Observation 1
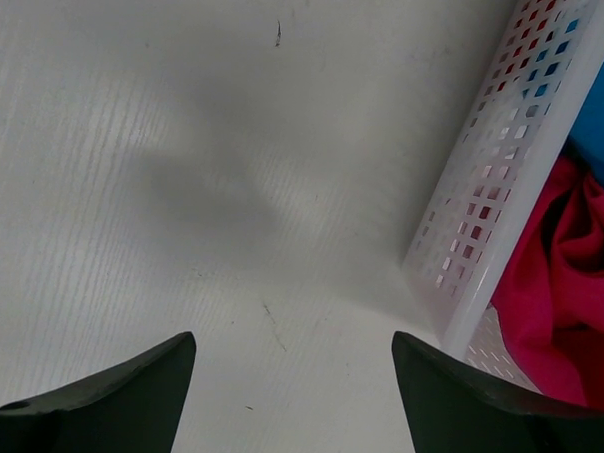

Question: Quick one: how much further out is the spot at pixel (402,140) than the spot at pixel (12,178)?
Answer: approximately 4.5 centimetres

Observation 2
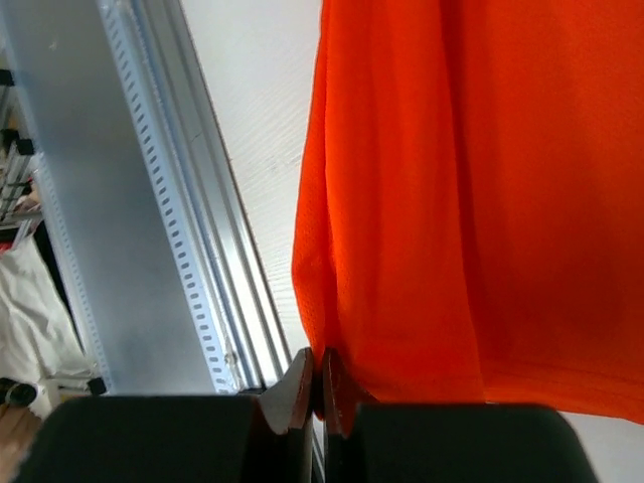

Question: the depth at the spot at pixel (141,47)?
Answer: approximately 31.4 centimetres

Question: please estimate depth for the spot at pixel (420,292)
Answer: approximately 15.1 centimetres

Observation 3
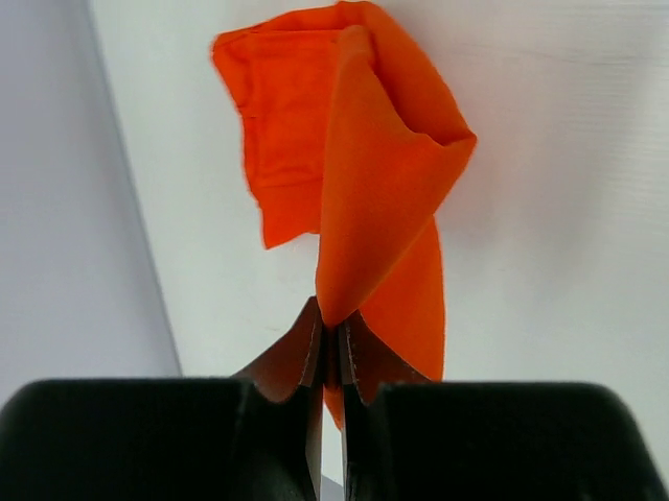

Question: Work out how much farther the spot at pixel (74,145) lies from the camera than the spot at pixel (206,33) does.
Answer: approximately 11.8 centimetres

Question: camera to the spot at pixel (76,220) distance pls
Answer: approximately 52.8 centimetres

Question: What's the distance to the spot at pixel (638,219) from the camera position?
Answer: approximately 27.0 centimetres

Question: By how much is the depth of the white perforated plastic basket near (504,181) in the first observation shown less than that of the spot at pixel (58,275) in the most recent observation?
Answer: 34.8 centimetres

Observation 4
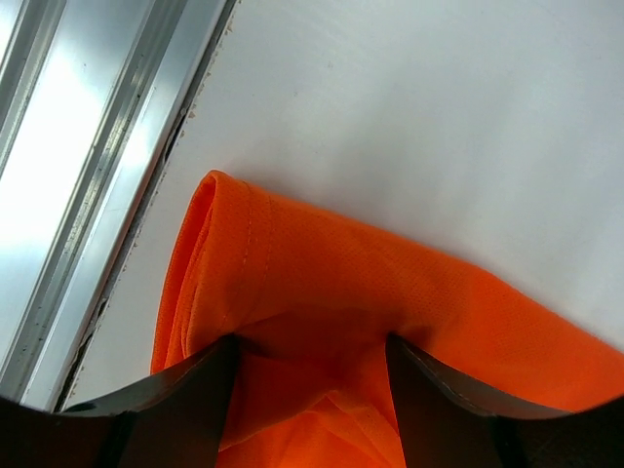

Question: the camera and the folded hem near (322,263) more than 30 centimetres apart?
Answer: no

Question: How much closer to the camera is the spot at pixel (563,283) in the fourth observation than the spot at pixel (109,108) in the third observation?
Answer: 31.5 centimetres

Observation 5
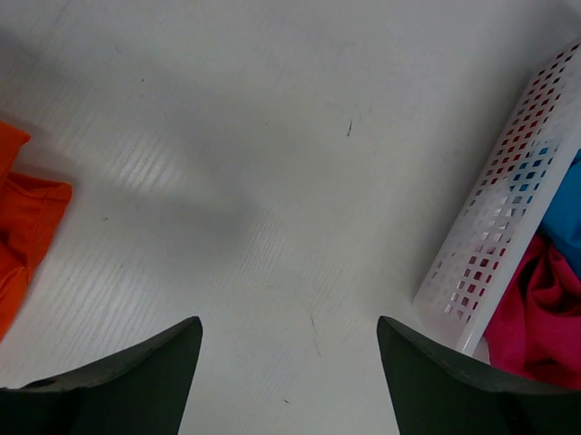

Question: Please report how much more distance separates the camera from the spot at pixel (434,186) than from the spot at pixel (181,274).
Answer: approximately 4.3 centimetres

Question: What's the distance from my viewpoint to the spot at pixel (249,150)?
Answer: approximately 25.7 centimetres

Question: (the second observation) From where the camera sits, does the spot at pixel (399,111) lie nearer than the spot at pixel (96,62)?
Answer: yes

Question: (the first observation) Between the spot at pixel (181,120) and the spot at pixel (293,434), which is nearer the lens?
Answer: the spot at pixel (181,120)

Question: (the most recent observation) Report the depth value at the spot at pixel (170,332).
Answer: approximately 11.5 centimetres

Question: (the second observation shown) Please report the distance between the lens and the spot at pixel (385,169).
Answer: approximately 15.4 centimetres

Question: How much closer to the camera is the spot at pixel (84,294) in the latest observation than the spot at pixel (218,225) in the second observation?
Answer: 5.6 centimetres

